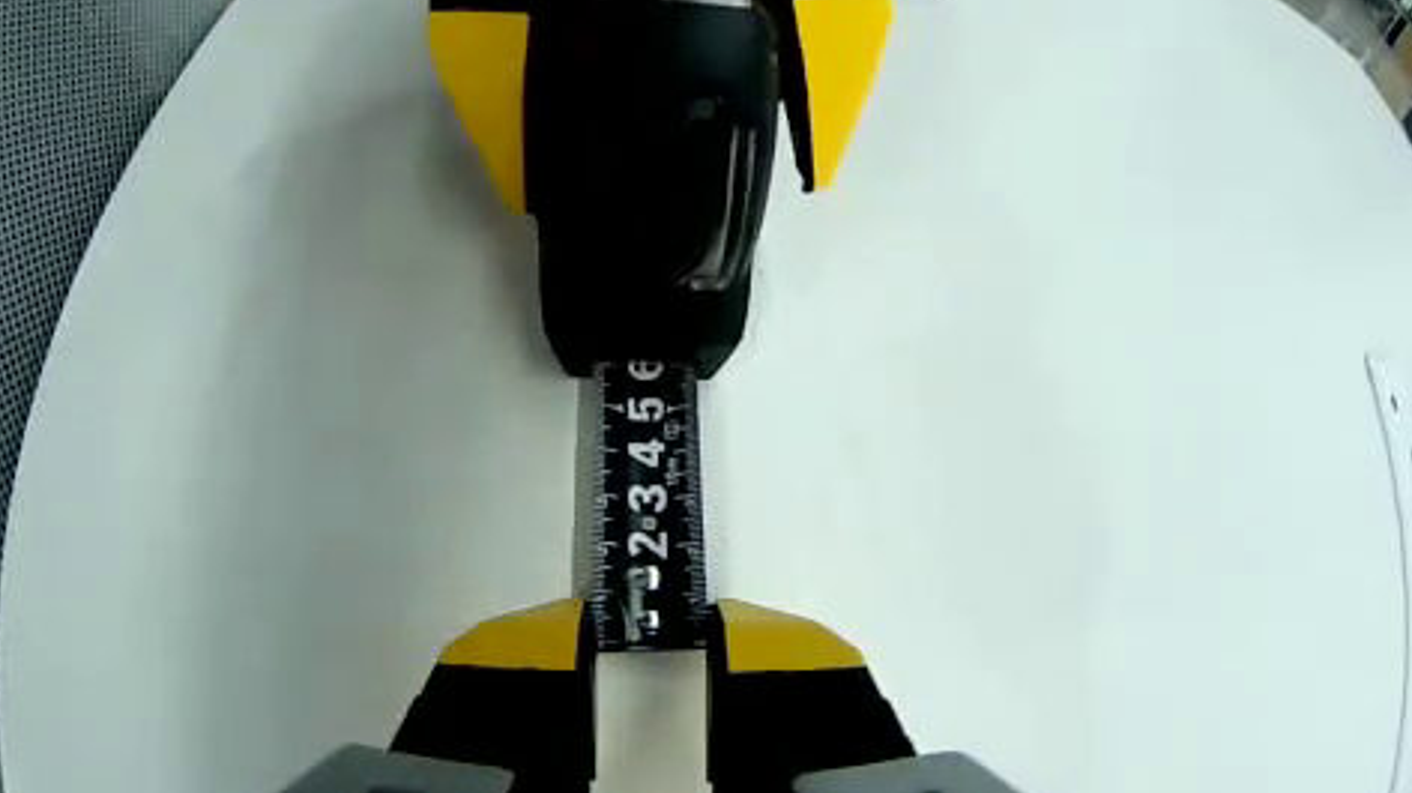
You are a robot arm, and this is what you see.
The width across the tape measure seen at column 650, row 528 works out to 0.9 inches.
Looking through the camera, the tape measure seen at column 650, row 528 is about 4.9 inches away.
